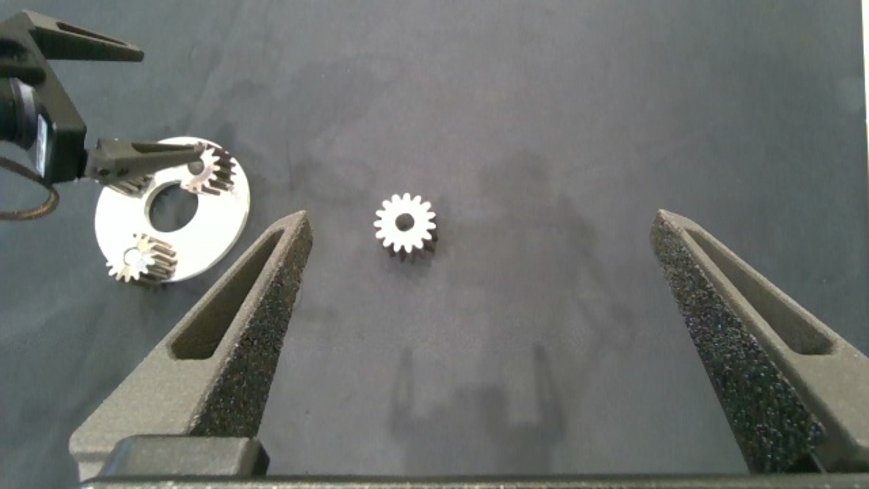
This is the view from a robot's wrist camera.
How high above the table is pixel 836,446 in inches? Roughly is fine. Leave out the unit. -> 11
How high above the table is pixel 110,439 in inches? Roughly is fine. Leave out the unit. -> 12
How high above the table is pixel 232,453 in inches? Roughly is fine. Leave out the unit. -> 12
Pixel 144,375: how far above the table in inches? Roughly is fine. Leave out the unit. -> 11
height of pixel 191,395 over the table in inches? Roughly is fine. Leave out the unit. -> 12
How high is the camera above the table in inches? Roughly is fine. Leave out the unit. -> 14
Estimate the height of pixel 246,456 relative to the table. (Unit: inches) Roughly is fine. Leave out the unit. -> 12
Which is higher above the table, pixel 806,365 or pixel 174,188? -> pixel 806,365
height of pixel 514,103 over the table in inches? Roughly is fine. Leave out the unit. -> 0
